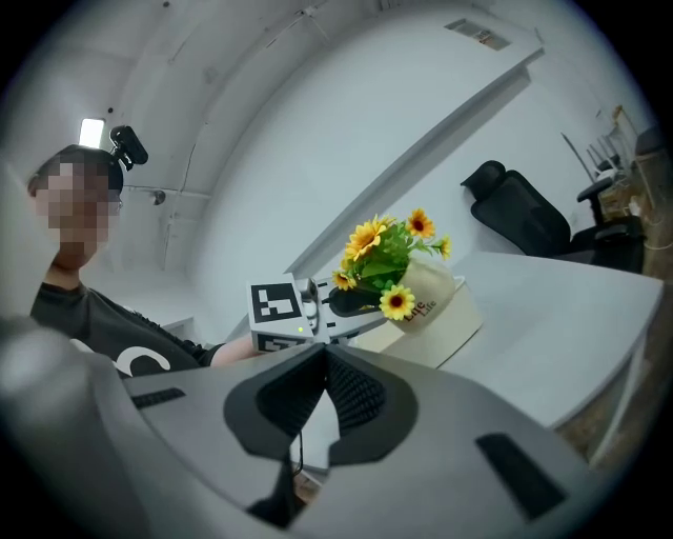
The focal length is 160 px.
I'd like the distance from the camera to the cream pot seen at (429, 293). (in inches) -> about 7.6 in
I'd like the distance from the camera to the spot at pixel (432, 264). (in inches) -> about 8.1 in
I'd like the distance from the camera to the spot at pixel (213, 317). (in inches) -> about 76.7 in
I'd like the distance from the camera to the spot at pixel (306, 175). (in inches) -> about 41.9 in
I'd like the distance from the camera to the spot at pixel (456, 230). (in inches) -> about 33.0 in
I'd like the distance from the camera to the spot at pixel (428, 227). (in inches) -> about 6.5 in
